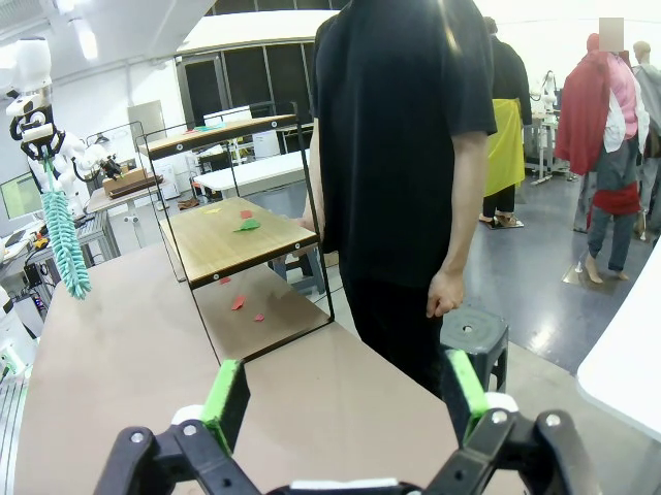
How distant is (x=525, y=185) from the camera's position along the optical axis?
367.3 centimetres

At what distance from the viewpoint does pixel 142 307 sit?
765 mm

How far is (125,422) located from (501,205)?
292.8 cm

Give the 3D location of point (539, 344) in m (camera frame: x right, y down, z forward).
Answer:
(0.971, 0.414, 1.507)

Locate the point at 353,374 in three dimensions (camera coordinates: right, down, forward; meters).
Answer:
(0.032, 0.167, 0.503)

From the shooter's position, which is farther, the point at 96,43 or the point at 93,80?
the point at 93,80

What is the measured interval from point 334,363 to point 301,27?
271.99 inches

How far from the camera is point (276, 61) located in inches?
235.44

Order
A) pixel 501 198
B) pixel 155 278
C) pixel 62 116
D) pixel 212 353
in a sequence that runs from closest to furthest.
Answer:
pixel 212 353, pixel 155 278, pixel 501 198, pixel 62 116

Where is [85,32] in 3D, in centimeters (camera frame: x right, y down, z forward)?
(-251.6, -229.4, 269.6)

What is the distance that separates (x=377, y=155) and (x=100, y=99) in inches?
231.30

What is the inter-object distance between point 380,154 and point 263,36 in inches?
245.94

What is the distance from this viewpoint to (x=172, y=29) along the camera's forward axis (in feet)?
12.621

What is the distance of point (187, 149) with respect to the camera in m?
0.420

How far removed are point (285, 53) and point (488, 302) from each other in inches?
234.04

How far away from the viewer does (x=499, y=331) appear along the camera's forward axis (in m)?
1.143

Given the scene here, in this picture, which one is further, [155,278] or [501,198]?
[501,198]

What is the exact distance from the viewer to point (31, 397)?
1.620 ft

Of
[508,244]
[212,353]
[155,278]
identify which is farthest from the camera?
[508,244]

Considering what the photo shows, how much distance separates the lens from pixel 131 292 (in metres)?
0.849

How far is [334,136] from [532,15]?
5.510m

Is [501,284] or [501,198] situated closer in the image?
[501,284]

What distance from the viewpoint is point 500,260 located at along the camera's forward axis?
7.596ft
